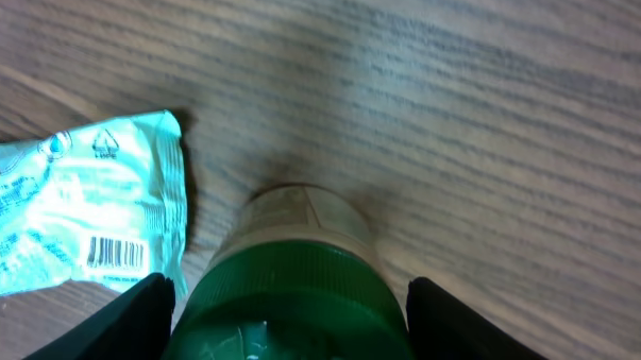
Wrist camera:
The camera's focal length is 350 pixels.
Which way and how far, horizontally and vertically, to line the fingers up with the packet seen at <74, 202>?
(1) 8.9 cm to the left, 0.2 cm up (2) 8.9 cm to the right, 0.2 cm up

1

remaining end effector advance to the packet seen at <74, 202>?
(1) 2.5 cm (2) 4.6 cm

2

